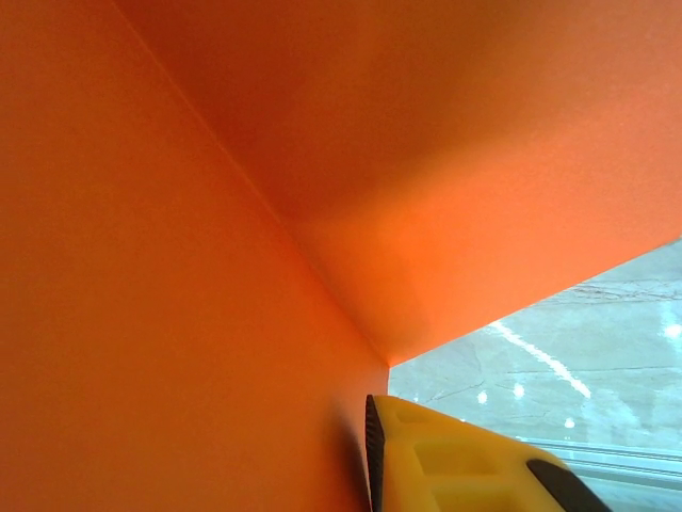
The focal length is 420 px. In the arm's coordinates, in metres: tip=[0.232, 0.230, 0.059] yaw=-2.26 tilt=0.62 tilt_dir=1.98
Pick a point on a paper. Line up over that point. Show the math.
Paper: at (192, 267)
Spot straight below the gripper: (342, 415)
Error right in the image ≈ -0.023 m
Error up in the image ≈ 0.046 m
Image right, in the arm's axes = (cos(yaw), sin(yaw)) = (cos(-2.26), sin(-2.26)) = (-0.636, -0.772)
Image up, in the arm's axes = (-sin(yaw), cos(yaw)) = (0.772, -0.636)
Move = error right * image right + error up * image up = -0.023 * (-0.636, -0.772) + 0.046 * (0.772, -0.636) = (0.050, -0.011) m
Goal = tip + move = (0.232, 0.230) + (0.050, -0.011) = (0.282, 0.219) m
Length of the move = sqrt(0.050^2 + (-0.011)^2) = 0.051 m
Lined up before the move (within 0.02 m)? 0.051 >= 0.02, so no
